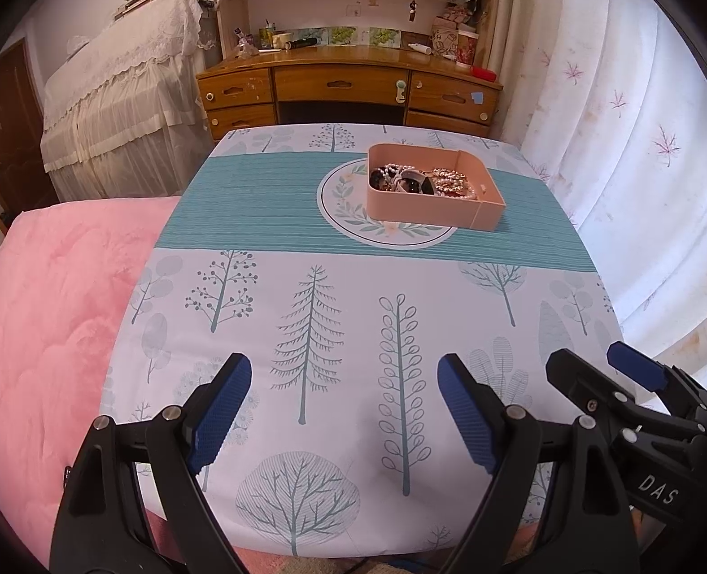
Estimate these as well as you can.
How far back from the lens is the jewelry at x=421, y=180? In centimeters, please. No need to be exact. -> 37 centimeters
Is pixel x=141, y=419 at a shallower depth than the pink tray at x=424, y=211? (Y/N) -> Y
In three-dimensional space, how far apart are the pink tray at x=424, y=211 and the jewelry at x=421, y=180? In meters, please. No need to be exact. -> 0.08 meters
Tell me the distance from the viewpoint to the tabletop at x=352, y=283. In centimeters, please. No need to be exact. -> 29 centimeters
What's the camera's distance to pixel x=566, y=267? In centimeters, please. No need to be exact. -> 32 centimeters
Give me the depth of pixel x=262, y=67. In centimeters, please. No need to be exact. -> 74 centimeters
